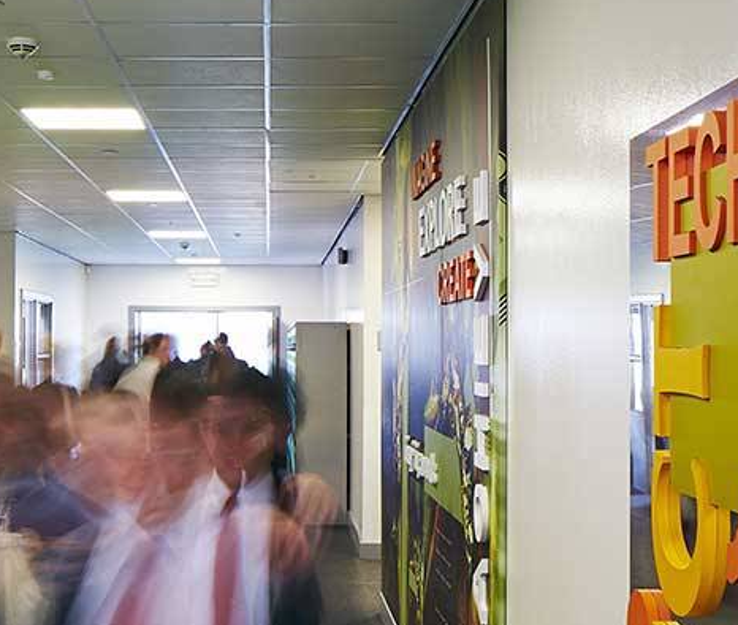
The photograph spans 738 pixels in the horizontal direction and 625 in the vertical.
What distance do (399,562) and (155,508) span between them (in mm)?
4625

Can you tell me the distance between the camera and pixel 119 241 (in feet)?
43.3

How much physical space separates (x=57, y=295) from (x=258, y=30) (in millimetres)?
11476

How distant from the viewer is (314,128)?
262 inches

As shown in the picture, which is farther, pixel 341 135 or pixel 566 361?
pixel 341 135

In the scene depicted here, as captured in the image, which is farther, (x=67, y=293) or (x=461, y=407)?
(x=67, y=293)

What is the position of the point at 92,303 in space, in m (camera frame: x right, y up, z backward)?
(-4.11, 0.14, -17.59)

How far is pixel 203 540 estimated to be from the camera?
7.00ft

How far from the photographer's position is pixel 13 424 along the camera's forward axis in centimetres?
478

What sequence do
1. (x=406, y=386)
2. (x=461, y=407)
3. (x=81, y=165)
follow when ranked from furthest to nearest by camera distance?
(x=81, y=165) → (x=406, y=386) → (x=461, y=407)

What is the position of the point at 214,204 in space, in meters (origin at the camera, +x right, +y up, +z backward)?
(-1.28, 0.89, -9.89)

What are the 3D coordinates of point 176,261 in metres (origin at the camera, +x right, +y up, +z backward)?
(-2.65, 0.69, -16.33)

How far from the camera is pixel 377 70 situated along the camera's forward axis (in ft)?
17.4

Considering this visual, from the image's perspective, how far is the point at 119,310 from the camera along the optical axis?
58.4ft

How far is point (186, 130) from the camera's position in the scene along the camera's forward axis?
654 cm

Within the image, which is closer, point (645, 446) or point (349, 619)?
point (645, 446)

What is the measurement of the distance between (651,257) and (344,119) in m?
4.28

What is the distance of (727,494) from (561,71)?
1483 mm

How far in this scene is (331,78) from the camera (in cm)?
545

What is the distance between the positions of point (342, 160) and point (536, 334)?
15.1ft

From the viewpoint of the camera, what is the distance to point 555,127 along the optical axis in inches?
125

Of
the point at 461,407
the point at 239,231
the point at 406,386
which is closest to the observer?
the point at 461,407

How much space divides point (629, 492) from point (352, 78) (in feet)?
11.2
